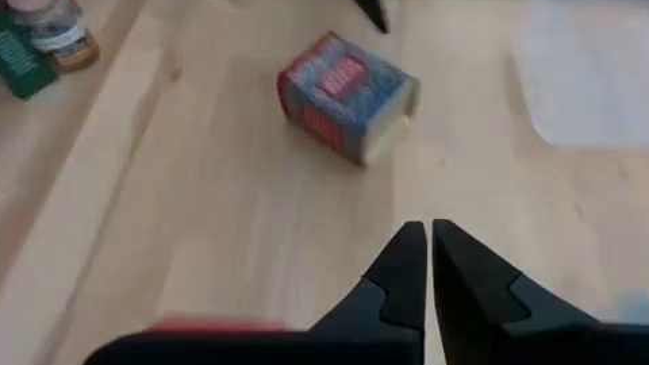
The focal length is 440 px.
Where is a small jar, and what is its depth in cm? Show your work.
Pixel: (47, 12)
Opposite edges: (30, 41), (79, 8)
Size in the image = sqrt((79 - 30)**2 + (41 - 8)**2) = 59 px
Physical size ~ 4.4 cm
Distance = focal length * physical size / size in the image = 440 * 4.4 / 59 = 32.8 cm
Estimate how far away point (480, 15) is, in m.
0.433
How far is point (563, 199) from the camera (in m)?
0.320
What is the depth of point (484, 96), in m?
0.373
